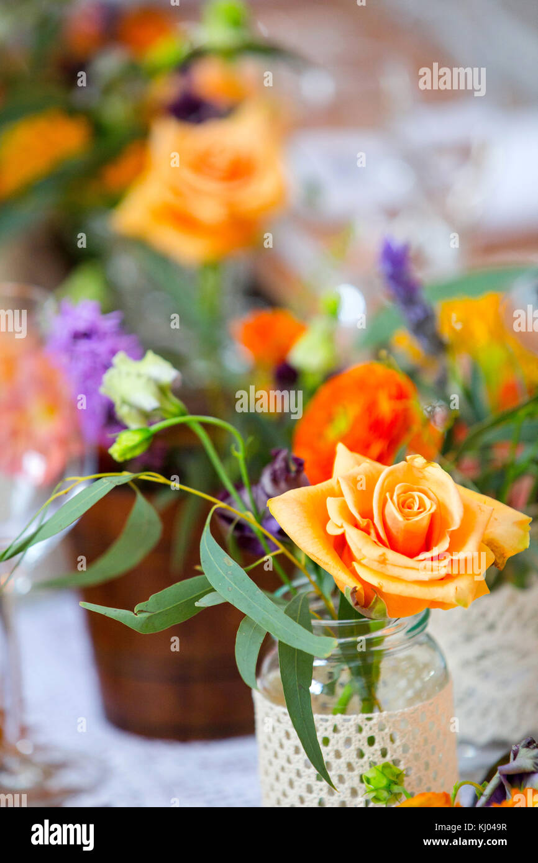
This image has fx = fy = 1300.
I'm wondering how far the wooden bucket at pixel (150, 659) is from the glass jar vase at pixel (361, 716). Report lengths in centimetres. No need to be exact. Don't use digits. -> twenty centimetres
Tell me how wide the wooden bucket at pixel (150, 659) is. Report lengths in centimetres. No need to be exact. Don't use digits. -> thirteen centimetres
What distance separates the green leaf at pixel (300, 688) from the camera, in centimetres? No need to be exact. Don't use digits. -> forty-two centimetres
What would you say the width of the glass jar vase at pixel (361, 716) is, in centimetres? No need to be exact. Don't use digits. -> seven centimetres
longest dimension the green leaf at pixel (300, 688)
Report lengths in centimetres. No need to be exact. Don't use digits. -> six centimetres
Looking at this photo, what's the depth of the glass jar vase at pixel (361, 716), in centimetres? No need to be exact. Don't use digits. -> forty-five centimetres
